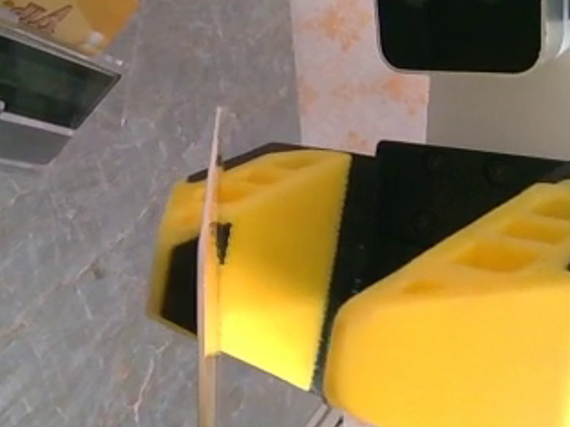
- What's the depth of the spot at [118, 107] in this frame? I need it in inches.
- 16.0 inches.
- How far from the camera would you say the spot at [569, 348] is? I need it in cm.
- 10.2 centimetres.
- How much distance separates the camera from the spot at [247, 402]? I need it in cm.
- 56.9 centimetres.
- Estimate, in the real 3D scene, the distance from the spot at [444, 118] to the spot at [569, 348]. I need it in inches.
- 3.5 inches.
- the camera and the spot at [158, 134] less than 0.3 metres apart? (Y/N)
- N.
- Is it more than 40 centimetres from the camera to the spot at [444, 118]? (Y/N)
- N.
